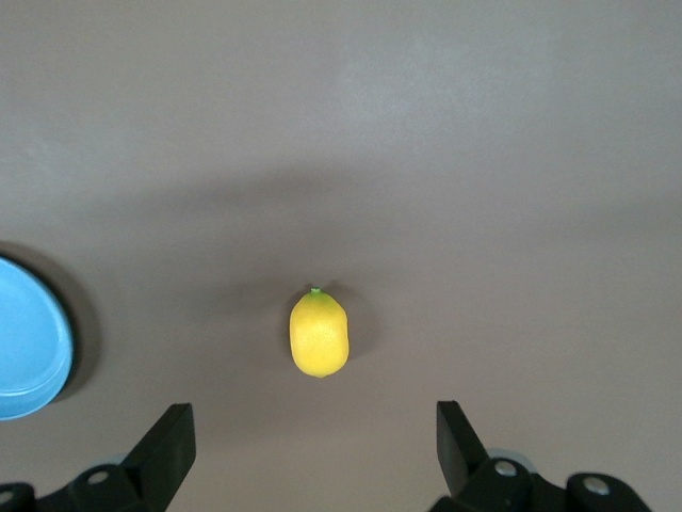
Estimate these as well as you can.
**Please report the distance between the lens and point [92, 158]. Measure in cm. Answer in JSON.**
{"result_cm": 40.4}

**Depth reading at point [327, 388]? Measure in cm. Answer in JSON.**
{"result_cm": 47.6}

**Point [223, 363] — depth? Measure in cm. Answer in JSON.**
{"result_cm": 46.7}

**Find the depth of point [228, 190]. Measure in cm. Answer in JSON.**
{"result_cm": 41.3}

**Tell me the distance from the viewpoint to point [264, 325]. Measure in cm. Answer in JSON.**
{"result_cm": 45.4}

**Determine whether point [226, 144] is located at a distance greater than 18 centimetres from the camera. Answer in JSON.**
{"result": true}

